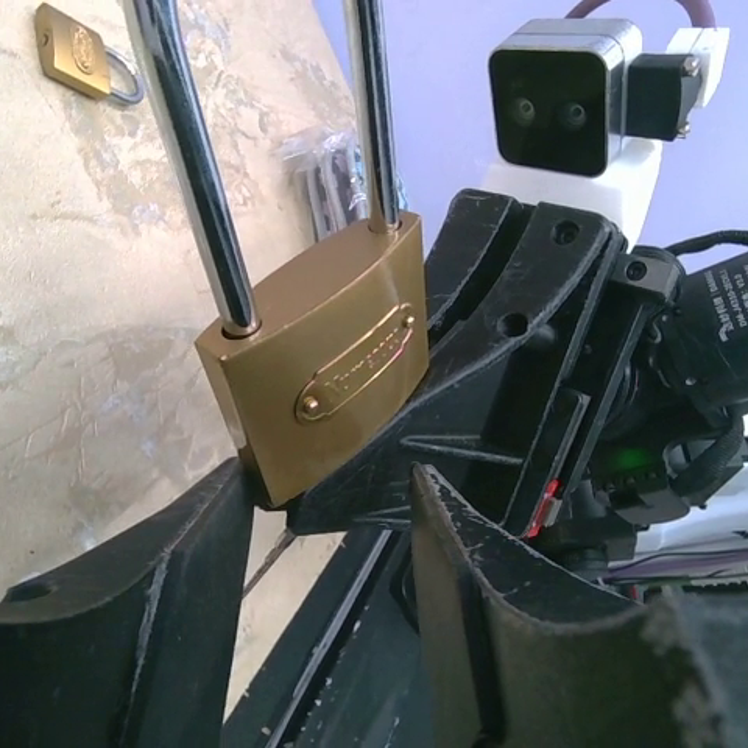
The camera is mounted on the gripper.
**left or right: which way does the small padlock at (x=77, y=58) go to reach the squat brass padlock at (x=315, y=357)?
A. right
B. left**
A

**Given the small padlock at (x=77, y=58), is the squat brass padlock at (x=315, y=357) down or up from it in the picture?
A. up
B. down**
B

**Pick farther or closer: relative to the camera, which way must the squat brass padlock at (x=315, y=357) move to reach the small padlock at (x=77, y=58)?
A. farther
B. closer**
A

